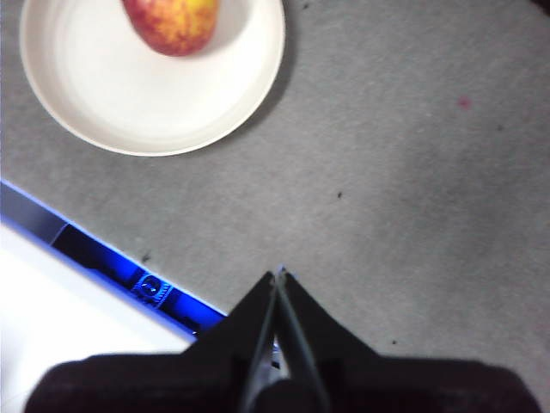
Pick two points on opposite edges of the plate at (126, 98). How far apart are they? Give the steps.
True span ≈ 18.9 cm
Opposite edges: (27, 77), (274, 77)
Apparent span = 274 - 27 = 247 px
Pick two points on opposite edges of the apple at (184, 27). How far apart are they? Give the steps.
True span ≈ 5.8 cm
Opposite edges: (134, 27), (214, 27)
Apparent span = 214 - 134 = 80 px
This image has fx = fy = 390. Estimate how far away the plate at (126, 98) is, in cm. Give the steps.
Distance = focal length × true span / apparent span = 390 × 18.9 / 247 = 29.8 cm
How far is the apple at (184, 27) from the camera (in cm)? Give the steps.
Distance = focal length × true span / apparent span = 390 × 5.8 / 80 = 28.3 cm
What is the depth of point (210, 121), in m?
0.318
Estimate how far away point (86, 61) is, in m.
0.319
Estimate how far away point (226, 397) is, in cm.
4.9
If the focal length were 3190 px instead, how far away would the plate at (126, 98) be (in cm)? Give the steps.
Distance = focal length × true span / apparent span = 3190 × 18.9 / 247 = 244.1 cm
